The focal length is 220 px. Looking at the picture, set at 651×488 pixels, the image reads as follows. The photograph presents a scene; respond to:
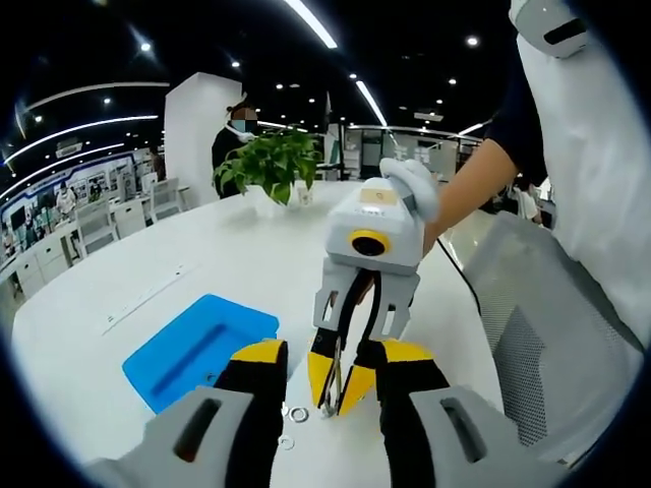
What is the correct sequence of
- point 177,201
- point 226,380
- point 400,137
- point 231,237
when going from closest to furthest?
point 226,380
point 231,237
point 177,201
point 400,137

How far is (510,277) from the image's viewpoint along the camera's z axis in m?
0.273

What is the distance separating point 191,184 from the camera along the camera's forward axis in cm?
252.3

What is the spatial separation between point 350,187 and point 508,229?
4.084 ft

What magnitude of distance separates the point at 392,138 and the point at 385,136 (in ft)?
0.659

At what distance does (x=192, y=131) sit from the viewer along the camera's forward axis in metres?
2.288

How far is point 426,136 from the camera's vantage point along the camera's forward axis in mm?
4909

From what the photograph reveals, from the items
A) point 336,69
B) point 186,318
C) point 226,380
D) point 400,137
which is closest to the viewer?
point 226,380

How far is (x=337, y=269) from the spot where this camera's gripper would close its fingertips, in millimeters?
79

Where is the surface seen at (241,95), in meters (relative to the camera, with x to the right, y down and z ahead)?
(-1.583, -2.676, 2.915)

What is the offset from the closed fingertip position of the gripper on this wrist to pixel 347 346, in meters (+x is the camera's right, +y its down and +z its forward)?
(0.018, 0.067, 0.128)

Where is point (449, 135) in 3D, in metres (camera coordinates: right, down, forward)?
(3.340, -3.055, 4.788)

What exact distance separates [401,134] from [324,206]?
5358mm

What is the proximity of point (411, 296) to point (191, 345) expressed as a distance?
0.863ft

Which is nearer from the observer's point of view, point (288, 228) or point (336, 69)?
point (288, 228)

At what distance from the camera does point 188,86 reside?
6.784 ft

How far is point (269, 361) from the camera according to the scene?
0.271 ft

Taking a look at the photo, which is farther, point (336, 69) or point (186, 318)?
point (336, 69)

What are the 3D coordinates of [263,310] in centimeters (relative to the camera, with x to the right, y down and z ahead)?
(-10.0, 10.0, 30.5)

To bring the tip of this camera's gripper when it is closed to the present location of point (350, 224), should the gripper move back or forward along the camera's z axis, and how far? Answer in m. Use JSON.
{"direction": "forward", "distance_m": 0.019}

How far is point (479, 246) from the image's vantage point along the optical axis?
0.380 metres

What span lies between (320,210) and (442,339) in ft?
2.289

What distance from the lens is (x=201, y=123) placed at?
7.695 feet

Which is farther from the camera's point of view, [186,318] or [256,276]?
[256,276]

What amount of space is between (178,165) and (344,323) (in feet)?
11.707

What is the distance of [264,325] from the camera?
0.728ft

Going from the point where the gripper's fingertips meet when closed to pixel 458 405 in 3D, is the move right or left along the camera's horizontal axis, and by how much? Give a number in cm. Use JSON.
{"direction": "right", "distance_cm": 4.0}
